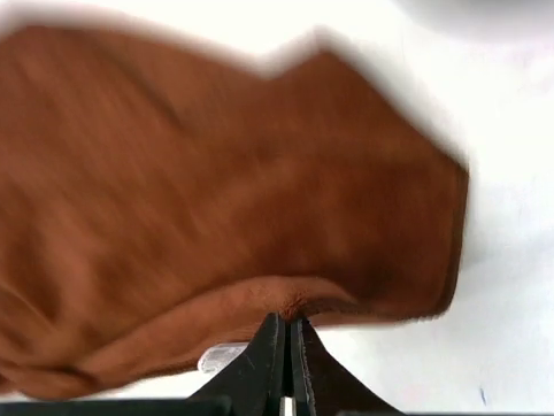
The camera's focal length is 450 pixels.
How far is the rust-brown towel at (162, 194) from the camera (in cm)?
24.2
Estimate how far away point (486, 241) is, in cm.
20.1
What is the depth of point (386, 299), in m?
0.218
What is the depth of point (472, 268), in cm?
20.5
